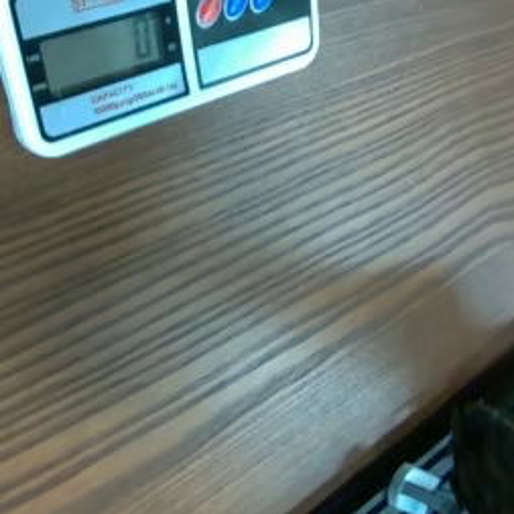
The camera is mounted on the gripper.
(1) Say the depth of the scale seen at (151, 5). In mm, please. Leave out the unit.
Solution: 252
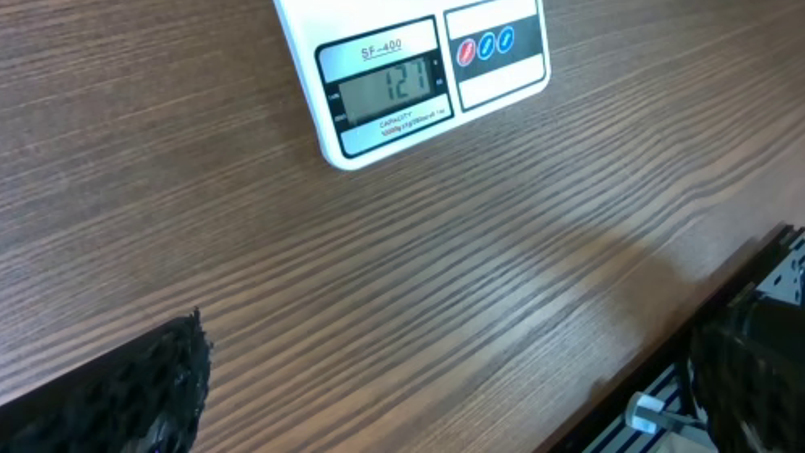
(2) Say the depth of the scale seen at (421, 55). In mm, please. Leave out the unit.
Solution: 267
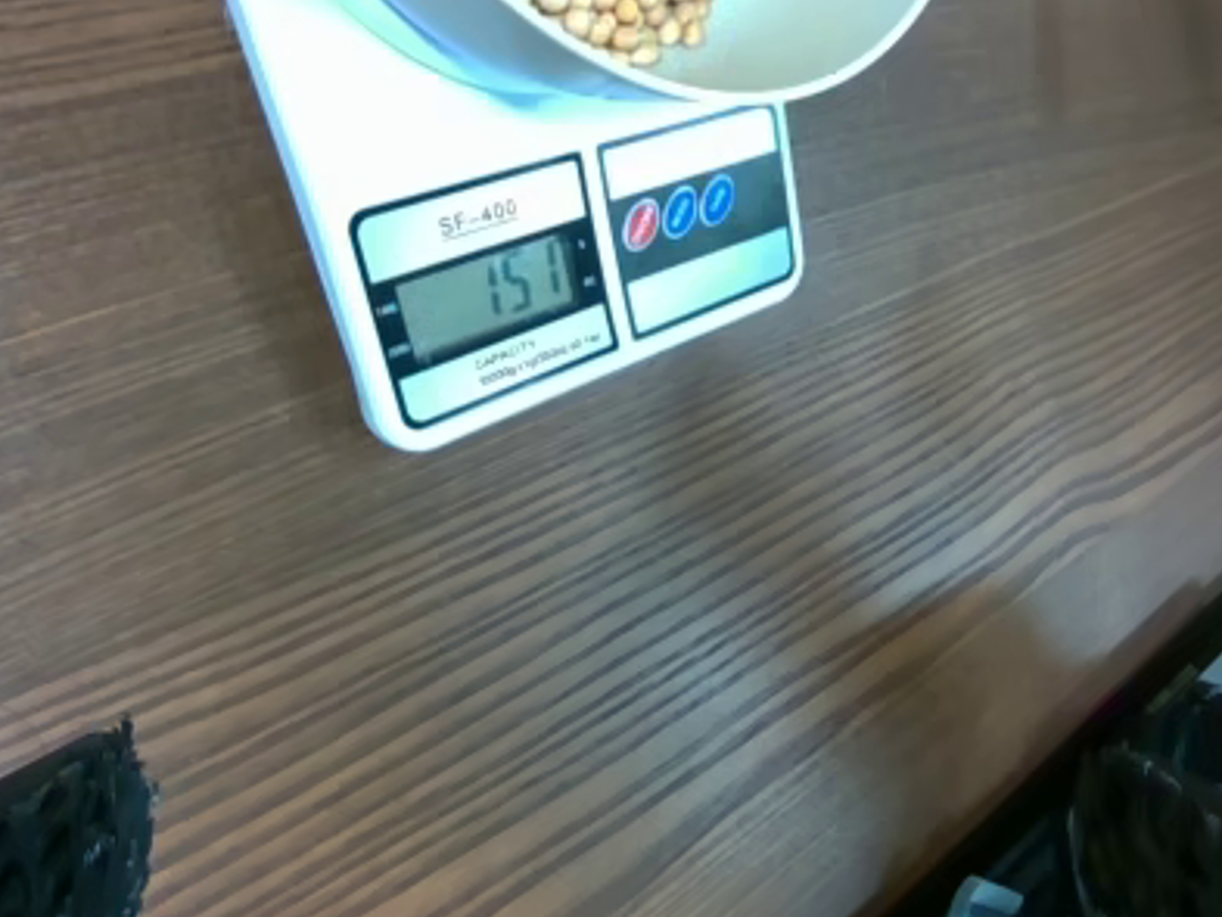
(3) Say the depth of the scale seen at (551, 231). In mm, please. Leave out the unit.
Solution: 266
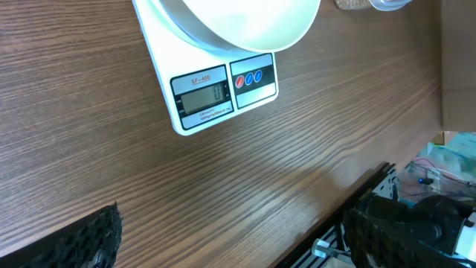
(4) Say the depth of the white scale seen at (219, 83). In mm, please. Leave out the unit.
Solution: 266
